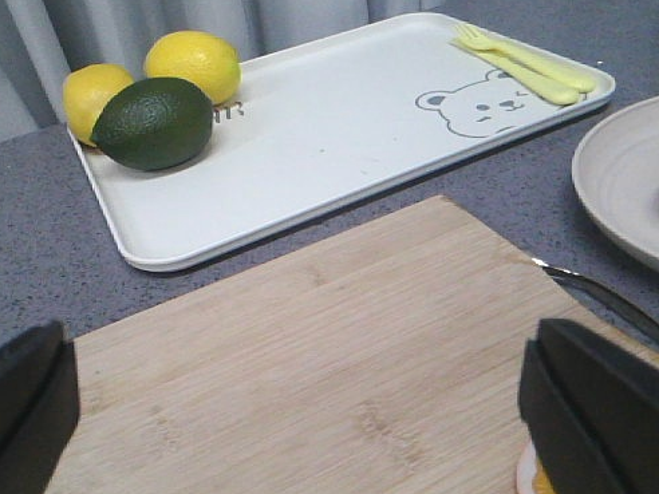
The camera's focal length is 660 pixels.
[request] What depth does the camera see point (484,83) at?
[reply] 53.3 cm
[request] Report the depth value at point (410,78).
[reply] 55.9 cm
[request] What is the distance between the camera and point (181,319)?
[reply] 32.7 cm
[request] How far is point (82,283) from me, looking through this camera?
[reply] 38.5 cm
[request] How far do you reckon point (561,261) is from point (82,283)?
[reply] 27.1 cm
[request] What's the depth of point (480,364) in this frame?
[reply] 28.7 cm
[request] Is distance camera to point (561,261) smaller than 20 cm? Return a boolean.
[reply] false
